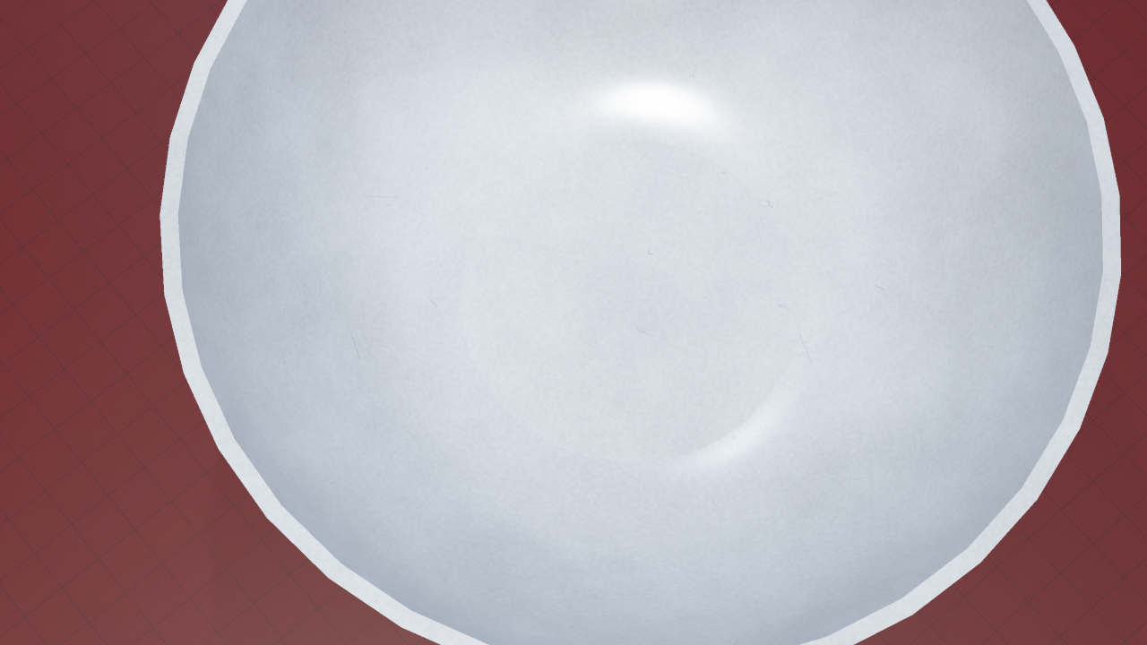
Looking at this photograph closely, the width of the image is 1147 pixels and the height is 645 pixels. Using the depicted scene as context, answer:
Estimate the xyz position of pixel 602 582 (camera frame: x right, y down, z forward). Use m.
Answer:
(0.005, 0.046, 0.347)

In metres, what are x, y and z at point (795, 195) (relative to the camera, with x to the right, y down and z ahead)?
(0.043, -0.025, 0.382)

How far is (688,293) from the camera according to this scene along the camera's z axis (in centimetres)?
37.8

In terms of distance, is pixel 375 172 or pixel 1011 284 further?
pixel 375 172

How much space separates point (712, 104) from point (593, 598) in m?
0.10

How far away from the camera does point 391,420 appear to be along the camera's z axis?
36.1 centimetres

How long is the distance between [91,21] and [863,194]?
158 millimetres

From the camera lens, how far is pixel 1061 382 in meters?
0.33

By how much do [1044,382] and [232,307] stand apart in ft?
0.46

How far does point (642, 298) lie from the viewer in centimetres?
37.7

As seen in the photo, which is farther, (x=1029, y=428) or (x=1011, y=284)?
(x=1011, y=284)

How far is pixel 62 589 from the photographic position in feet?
1.19

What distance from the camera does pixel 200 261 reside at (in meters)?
0.33

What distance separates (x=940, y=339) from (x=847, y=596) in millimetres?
59

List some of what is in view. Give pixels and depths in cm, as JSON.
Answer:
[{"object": "bowl", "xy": [642, 301], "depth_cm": 37.7}]

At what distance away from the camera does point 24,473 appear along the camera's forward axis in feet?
1.22

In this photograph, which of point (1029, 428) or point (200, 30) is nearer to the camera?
point (1029, 428)

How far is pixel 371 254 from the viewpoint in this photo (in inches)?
14.65
